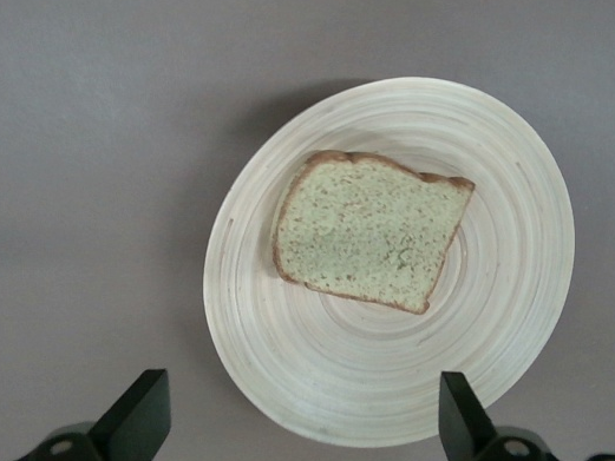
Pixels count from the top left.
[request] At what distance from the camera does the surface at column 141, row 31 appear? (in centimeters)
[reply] ~30.9 cm
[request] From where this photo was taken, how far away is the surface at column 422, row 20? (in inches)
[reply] ~13.4 in
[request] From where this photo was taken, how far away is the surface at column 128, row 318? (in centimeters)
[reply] ~36.0 cm
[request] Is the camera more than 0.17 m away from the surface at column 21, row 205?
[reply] yes
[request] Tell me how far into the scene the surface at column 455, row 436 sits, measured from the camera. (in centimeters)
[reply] ~12.9 cm
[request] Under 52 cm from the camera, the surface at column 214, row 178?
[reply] yes
